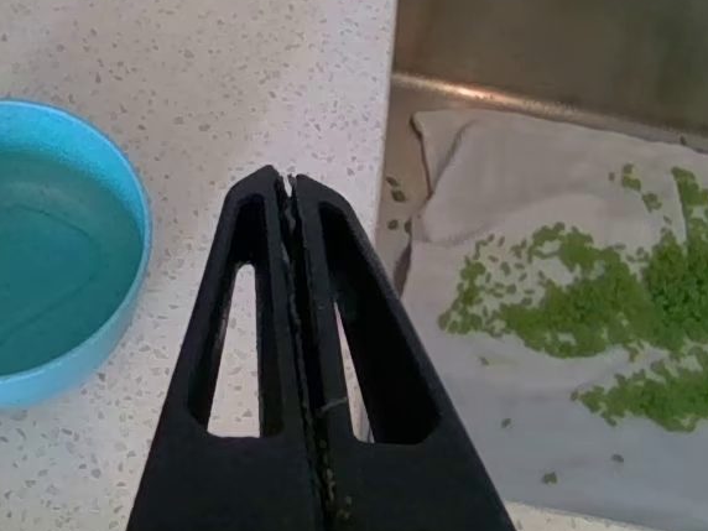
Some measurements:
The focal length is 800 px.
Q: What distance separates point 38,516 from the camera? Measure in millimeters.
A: 280 mm from the camera.
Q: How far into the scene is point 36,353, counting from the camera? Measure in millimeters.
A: The camera is 287 mm from point 36,353.
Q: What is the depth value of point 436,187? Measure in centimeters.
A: About 62.4 cm.
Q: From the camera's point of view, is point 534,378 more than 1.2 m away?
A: No
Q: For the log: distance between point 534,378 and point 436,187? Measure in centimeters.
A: About 15.6 cm, straight-line.
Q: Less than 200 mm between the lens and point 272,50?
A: No
